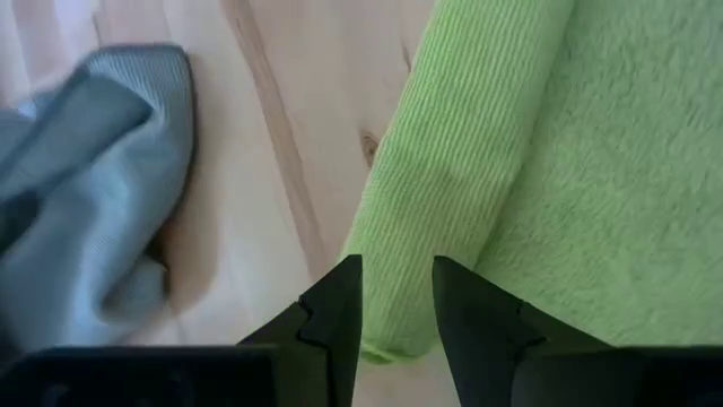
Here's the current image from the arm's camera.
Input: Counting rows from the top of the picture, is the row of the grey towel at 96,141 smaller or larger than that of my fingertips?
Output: Smaller
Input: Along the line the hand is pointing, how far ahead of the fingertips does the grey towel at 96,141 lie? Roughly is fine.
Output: 0.09m
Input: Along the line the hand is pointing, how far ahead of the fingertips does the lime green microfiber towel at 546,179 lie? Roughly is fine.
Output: 0.03m
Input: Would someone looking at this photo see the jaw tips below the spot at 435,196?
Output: Yes
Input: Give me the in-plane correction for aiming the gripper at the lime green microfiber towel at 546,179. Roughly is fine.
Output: Right: 0.06m, up: 0.02m
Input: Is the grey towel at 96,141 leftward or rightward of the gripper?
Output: Left
